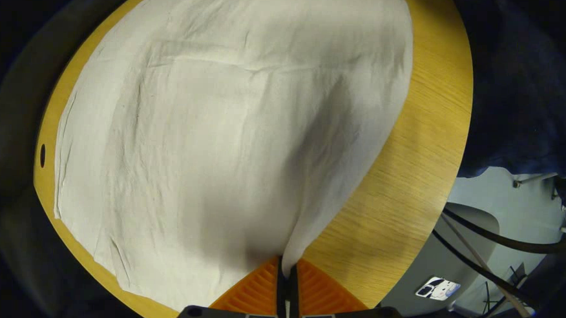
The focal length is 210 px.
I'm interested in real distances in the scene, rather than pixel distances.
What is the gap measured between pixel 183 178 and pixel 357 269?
0.145 metres

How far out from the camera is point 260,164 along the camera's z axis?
4.91 inches

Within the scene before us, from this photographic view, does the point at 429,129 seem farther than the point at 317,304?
Yes

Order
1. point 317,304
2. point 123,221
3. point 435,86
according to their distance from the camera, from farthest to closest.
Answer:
1. point 123,221
2. point 435,86
3. point 317,304

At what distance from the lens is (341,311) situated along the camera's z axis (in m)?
0.064

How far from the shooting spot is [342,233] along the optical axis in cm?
12.2

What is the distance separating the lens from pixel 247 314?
2.30 inches

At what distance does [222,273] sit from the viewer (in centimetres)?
13.3

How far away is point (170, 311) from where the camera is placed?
0.146m

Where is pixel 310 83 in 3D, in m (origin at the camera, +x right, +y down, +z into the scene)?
(0.016, -0.053, 0.119)

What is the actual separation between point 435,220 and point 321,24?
7.01 inches

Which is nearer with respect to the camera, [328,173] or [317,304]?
[317,304]

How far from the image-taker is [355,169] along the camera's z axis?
0.390 ft

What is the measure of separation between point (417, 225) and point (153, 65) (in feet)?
0.812

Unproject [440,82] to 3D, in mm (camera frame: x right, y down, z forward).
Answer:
(112, -67, 107)

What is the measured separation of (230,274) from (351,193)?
11.4cm

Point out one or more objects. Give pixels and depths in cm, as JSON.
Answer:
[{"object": "round wooden table", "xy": [426, 132], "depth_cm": 11.1}]

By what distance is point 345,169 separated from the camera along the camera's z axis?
0.392ft
